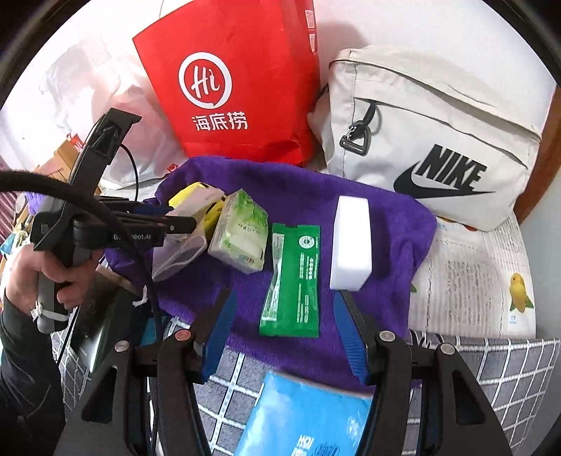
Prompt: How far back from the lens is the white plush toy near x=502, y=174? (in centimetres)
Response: not visible

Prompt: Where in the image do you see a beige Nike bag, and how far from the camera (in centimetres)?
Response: x=431, y=140, 17.4cm

